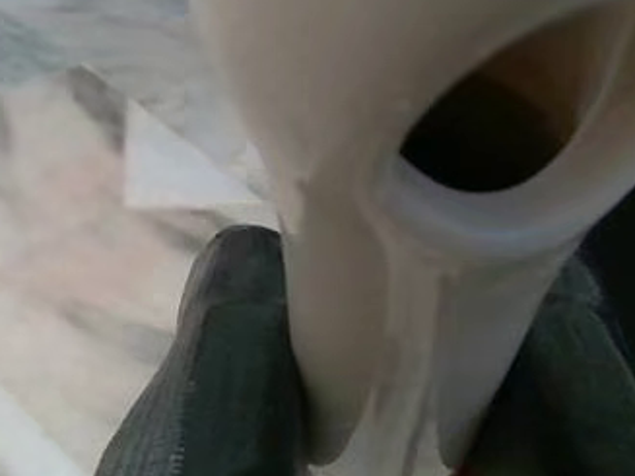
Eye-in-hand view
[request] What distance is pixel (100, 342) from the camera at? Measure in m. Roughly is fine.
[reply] approx. 0.94 m
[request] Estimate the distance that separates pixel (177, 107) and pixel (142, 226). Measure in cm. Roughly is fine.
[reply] approx. 27 cm
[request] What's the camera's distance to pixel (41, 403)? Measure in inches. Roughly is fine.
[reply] approx. 35 in
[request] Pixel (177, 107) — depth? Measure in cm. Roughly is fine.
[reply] approx. 128 cm
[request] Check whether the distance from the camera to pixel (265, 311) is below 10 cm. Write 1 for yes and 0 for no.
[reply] 1
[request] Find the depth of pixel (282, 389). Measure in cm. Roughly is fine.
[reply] approx. 7 cm
